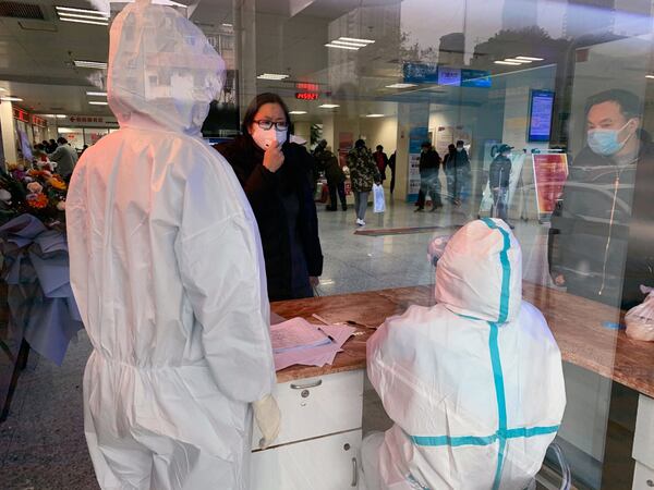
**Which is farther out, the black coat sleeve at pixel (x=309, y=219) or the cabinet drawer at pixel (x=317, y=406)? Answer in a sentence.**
Between the cabinet drawer at pixel (x=317, y=406) and the black coat sleeve at pixel (x=309, y=219), the one that lies farther from the camera is the black coat sleeve.

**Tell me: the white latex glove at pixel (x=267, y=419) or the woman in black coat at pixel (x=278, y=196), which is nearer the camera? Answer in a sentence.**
Measured from the camera, the closer of the white latex glove at pixel (x=267, y=419) and the woman in black coat at pixel (x=278, y=196) is the white latex glove.

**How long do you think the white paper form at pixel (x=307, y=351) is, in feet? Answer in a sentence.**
The actual length of the white paper form at pixel (x=307, y=351) is close to 0.8 feet.

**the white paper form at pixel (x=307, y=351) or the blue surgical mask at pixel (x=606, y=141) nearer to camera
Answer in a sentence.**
Checking the white paper form at pixel (x=307, y=351) against the blue surgical mask at pixel (x=606, y=141), the one with less depth is the white paper form.

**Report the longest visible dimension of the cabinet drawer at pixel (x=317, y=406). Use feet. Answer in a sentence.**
From one end to the other, the cabinet drawer at pixel (x=317, y=406) is roughly 1.2 feet.

